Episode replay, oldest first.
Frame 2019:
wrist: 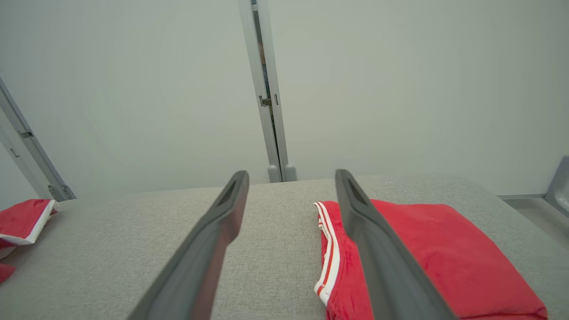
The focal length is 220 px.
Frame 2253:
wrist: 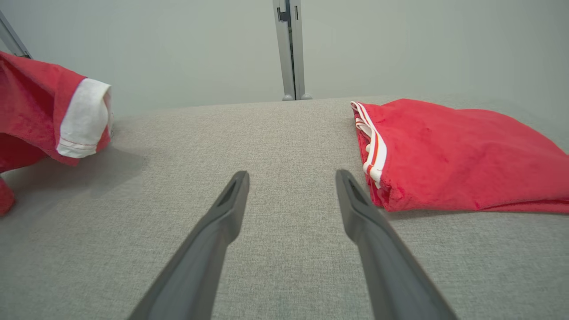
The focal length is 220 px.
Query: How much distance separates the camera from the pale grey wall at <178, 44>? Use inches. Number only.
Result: 28.6
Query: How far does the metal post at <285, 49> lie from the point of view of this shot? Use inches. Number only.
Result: 27.6
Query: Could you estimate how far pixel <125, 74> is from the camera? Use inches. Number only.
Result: 31.8
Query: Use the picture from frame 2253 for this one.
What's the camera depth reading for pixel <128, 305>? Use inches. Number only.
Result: 6.6
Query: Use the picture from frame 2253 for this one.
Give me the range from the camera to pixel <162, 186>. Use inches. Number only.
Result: 10.3
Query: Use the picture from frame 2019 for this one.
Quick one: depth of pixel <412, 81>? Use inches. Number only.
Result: 26.2
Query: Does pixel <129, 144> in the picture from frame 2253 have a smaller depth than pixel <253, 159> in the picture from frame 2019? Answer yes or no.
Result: yes
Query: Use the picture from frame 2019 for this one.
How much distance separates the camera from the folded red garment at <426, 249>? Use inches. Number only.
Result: 10.0
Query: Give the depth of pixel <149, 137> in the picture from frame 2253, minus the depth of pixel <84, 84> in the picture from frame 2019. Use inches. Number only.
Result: -15.8
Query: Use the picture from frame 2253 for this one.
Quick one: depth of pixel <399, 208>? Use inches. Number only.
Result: 7.2
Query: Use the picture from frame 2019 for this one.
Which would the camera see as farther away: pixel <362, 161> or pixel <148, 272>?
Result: pixel <362, 161>
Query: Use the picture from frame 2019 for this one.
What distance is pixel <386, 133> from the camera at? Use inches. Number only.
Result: 29.4
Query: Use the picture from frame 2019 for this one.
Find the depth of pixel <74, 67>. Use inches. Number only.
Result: 29.0
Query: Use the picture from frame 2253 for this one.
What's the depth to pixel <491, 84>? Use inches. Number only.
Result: 26.8
